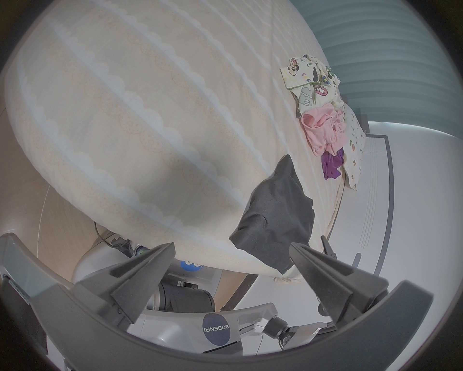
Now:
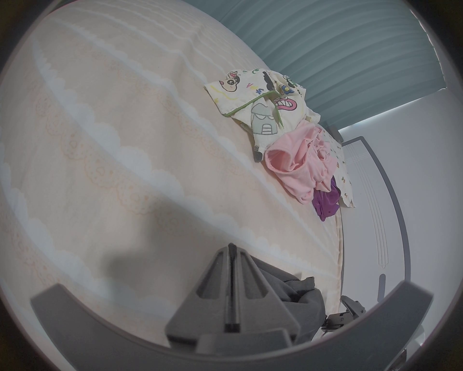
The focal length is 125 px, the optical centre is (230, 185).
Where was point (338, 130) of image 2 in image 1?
[368, 122]
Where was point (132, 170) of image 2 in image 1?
[260, 103]
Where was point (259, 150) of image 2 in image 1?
[300, 112]
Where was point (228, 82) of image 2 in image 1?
[292, 68]
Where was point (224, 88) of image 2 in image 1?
[289, 72]
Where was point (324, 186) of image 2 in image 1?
[332, 150]
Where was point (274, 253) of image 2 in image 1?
[295, 164]
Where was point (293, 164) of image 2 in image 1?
[315, 125]
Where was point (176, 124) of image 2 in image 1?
[271, 89]
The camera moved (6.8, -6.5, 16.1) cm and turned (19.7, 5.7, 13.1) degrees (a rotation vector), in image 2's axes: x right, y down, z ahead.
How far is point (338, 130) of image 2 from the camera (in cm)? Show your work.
In image 1: (368, 122)
Lens distortion: too large to triangulate
Depth by eye ~ 110.8 cm
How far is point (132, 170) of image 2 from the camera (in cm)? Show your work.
In image 1: (260, 103)
Lens distortion: too large to triangulate
Depth by eye ~ 6.7 cm
